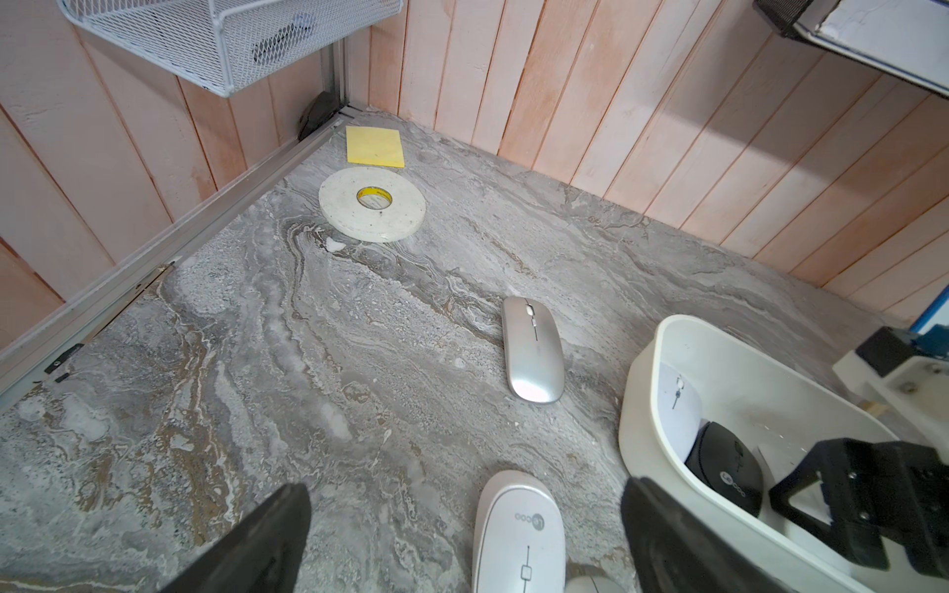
hmm, the silver-grey mouse located at (532, 338)... left of my hand or right? Reply in plain English.
=> I'm going with right.
hmm, the tape roll... left of my hand or right? Reply in plain English.
=> I'm going with left.
hmm, the white mouse located at (519, 563)... left of my hand or right? Reply in plain English.
=> I'm going with right.
hmm, the white storage box located at (769, 404)... left of my hand or right? Reply in plain English.
=> I'm going with right.
